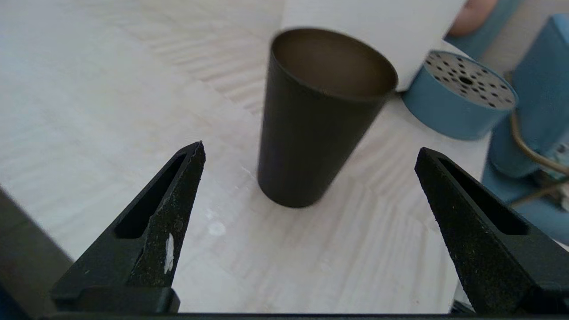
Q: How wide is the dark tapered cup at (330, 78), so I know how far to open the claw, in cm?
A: Around 7.1 centimeters.
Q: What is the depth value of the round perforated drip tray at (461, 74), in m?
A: Around 0.370 meters.
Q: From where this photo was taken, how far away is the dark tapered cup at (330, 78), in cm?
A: Around 21.1 centimeters.
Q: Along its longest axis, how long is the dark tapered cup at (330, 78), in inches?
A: Around 5.0 inches.
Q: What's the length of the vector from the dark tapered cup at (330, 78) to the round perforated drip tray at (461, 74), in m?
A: Around 0.254 meters.
